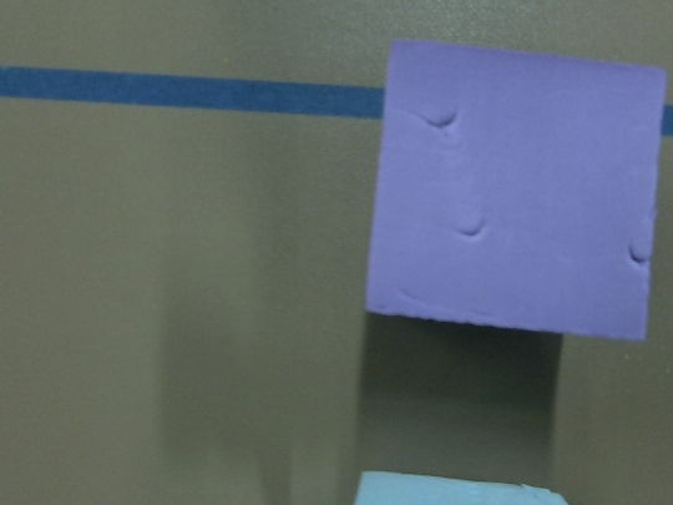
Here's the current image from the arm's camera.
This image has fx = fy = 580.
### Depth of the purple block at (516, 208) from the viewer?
~0.125 m.

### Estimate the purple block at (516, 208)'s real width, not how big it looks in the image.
~0.061 m.

